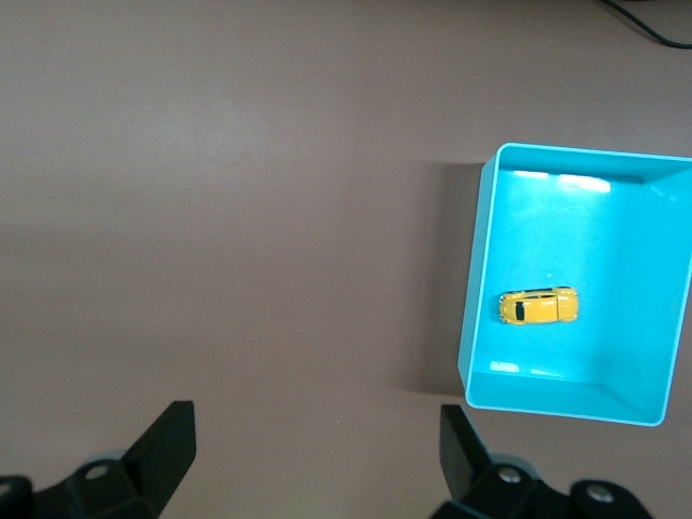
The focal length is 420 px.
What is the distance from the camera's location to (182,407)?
0.143 metres

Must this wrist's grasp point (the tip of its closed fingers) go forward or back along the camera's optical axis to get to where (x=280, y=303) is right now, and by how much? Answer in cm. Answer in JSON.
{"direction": "forward", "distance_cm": 45.0}

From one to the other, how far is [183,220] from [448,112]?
0.408 m

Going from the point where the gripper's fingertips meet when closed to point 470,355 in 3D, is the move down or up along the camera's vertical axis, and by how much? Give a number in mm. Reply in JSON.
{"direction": "down", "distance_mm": 53}

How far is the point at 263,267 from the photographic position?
2.004 feet

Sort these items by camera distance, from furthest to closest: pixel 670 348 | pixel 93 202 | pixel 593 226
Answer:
pixel 93 202, pixel 593 226, pixel 670 348

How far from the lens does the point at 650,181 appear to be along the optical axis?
1.808 ft

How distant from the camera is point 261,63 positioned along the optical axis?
0.585 meters

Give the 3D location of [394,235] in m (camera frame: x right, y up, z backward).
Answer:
(0.065, 0.037, -0.596)

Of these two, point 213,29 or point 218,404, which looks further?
point 218,404

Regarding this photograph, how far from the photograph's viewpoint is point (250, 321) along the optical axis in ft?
2.031

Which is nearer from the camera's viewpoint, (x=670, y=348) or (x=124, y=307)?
(x=670, y=348)

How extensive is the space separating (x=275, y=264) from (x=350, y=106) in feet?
0.814

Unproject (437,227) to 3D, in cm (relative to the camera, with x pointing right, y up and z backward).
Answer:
(12.5, 4.8, -59.2)

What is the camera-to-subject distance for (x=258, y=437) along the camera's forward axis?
24.97 inches

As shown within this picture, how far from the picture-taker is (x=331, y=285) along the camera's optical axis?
1.993 ft

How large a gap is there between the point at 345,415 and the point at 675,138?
602mm

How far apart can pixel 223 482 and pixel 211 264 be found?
0.341 metres

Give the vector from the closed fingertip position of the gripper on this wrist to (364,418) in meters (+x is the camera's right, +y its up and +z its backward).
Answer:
(0.035, -0.175, -0.458)

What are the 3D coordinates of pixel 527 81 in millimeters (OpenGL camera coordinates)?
(244, 245, -567)

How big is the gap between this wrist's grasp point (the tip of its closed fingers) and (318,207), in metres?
0.457

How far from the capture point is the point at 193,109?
1.957 ft

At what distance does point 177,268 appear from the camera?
0.618 meters

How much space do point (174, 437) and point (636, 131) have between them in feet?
2.181

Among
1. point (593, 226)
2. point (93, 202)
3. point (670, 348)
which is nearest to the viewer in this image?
point (670, 348)

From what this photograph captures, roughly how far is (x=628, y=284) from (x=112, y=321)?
0.749 meters

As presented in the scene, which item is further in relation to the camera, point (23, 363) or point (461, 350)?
point (23, 363)
